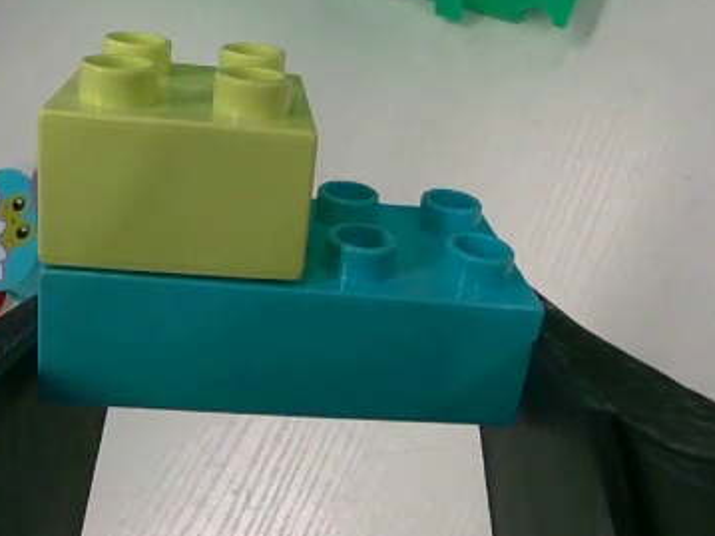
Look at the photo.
- From the yellow-green brick near 176,174, how far is the teal brick near 287,333? A rough figure will do.
- Around 1 inch
- Could a parallel gripper set to 3 inches close around the yellow-green brick near 176,174? Return a boolean.
- True
